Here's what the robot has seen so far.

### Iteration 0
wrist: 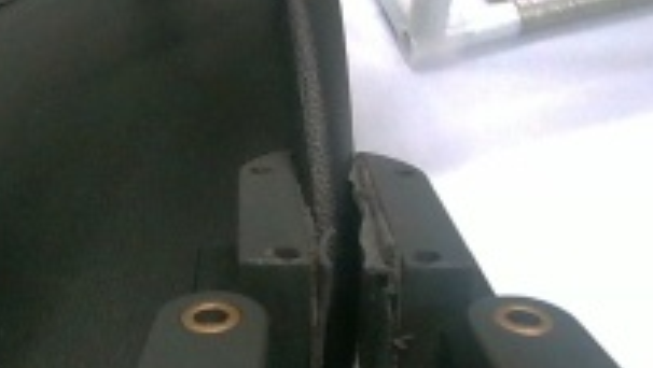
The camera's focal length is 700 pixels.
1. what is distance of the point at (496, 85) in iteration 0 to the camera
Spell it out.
Two hundred fourteen millimetres.

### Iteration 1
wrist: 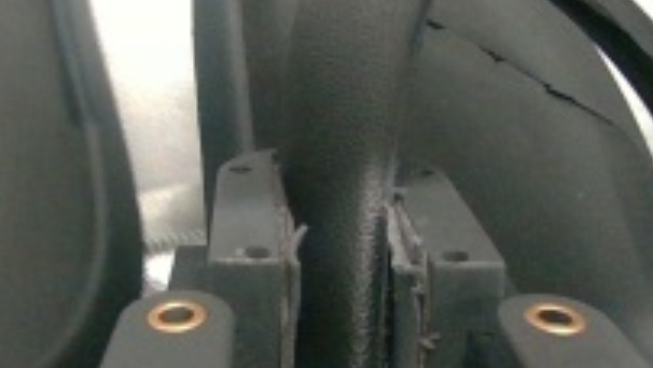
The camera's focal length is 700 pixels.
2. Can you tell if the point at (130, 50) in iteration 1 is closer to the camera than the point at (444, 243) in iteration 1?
No.
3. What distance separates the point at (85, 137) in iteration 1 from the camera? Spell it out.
One hundred fifty millimetres.
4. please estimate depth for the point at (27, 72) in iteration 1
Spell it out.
One hundred fifty-eight millimetres.
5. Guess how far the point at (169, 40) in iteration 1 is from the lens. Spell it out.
Two hundred eighteen millimetres.
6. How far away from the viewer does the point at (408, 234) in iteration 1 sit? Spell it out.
Ninety millimetres.
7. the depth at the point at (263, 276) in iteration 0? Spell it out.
Eighty-two millimetres.
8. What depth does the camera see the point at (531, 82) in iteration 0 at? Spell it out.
Two hundred fifteen millimetres.
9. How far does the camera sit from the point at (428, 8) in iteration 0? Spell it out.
Two hundred millimetres.
